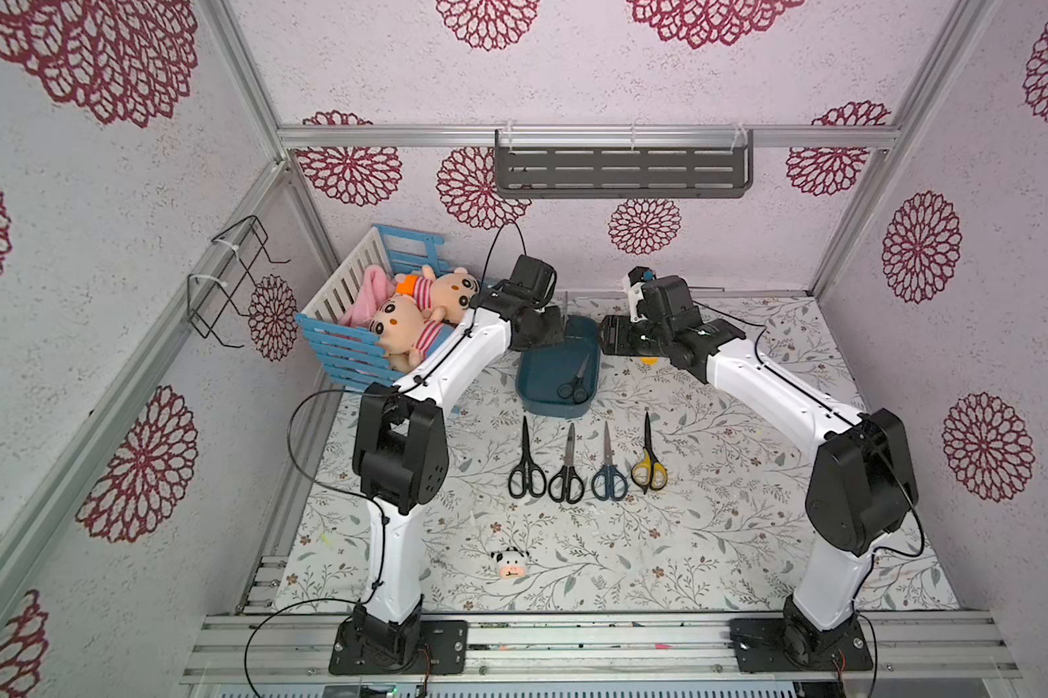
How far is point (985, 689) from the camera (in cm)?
72.5
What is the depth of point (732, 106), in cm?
94.4
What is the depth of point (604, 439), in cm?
98.7
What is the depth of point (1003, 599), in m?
0.763
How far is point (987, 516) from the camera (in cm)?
79.2
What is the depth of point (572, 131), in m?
0.940
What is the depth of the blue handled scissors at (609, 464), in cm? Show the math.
Real size ≈ 13.7 cm
Edges: (609, 430), (609, 498)
Apparent size = 498 - 430 = 68 px
Focal length ≈ 500 px
Depth = focal length · real size / apparent size = 500 · 13.7 / 68 = 100.7 cm
